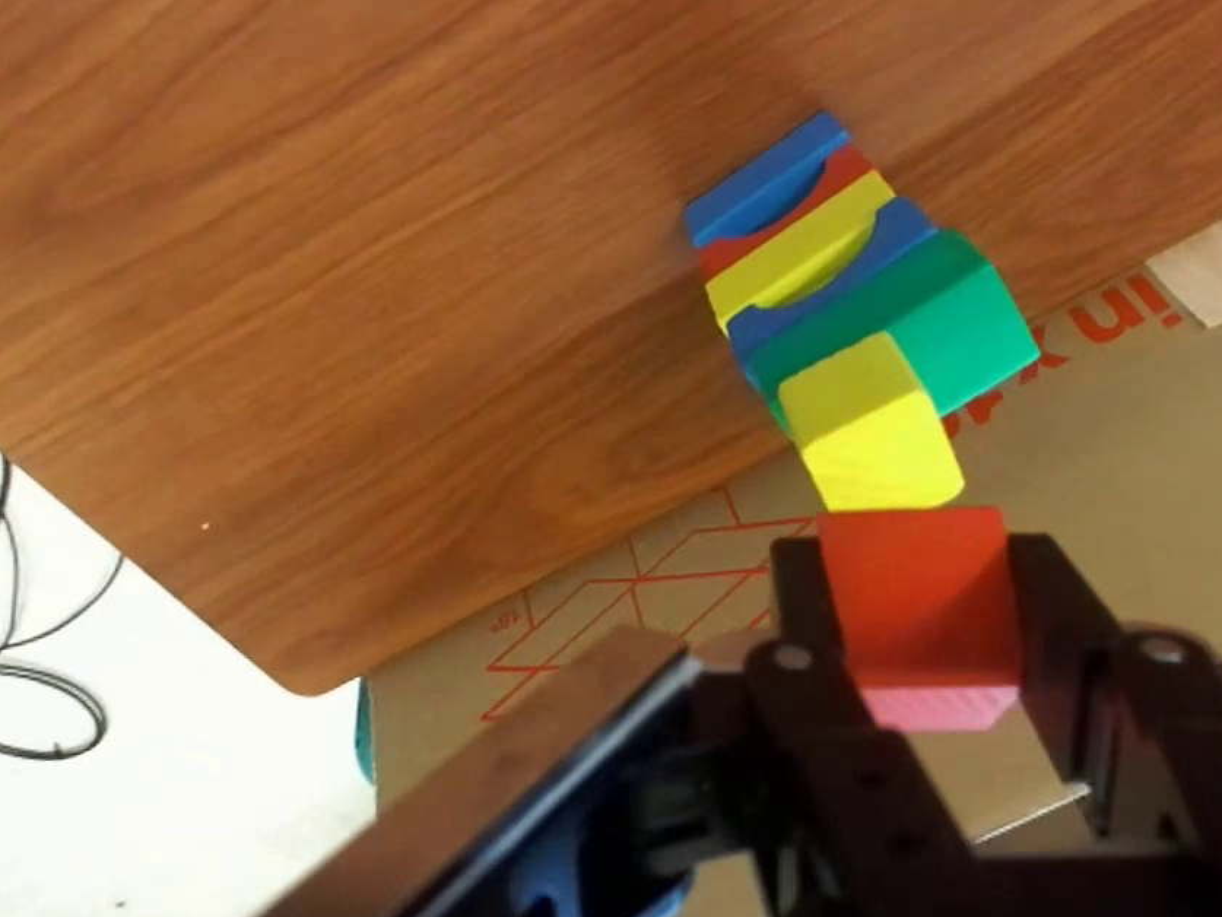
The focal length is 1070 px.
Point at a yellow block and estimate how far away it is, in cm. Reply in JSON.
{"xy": [859, 406], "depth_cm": 23.0}
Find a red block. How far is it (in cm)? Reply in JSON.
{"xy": [917, 567], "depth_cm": 16.4}
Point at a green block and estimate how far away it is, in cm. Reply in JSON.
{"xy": [938, 297], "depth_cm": 24.6}
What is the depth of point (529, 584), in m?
0.47
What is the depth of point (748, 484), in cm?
45.2
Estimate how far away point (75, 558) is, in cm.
126.3
